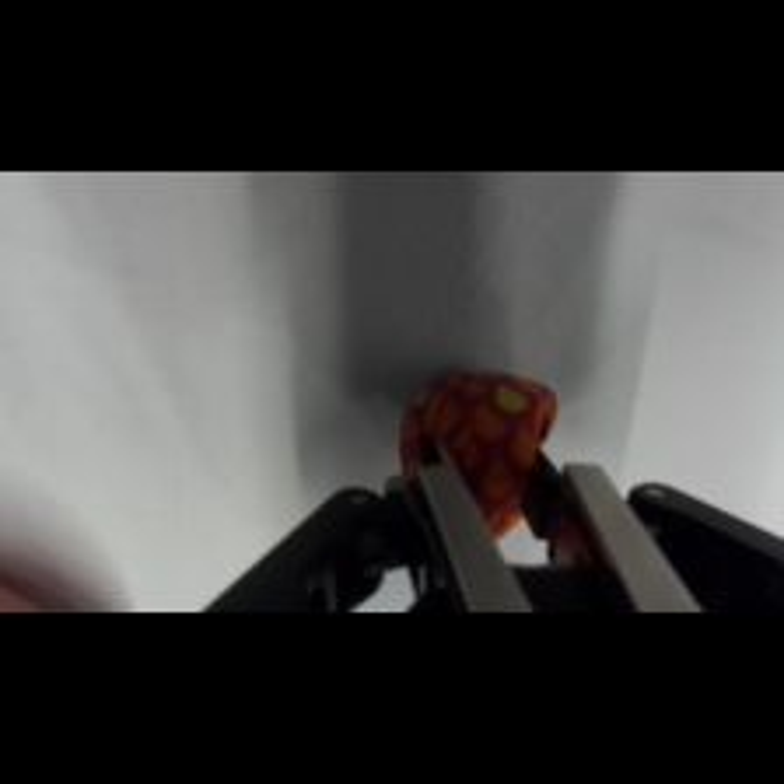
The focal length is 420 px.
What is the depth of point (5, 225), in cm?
14.2
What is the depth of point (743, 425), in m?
0.179
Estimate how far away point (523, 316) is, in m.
0.161
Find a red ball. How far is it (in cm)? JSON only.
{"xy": [481, 442], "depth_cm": 12.6}
